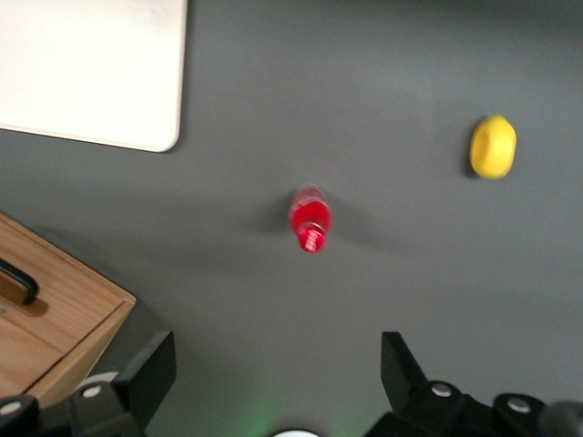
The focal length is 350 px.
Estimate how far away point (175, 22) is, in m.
0.483
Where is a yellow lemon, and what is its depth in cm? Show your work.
Location: (493, 147)
Endpoints: (487, 177), (498, 114)
Apparent span = √((498 - 487)² + (177 - 114)²) = 64 px
Physical span ≈ 8.9 cm
Depth = focal length × physical span / apparent span = 350 × 8.9 / 64 = 48.7 cm
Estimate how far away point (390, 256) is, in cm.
57.0
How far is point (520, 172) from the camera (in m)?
0.529
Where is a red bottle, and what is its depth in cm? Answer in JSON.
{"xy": [311, 216], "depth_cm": 40.9}
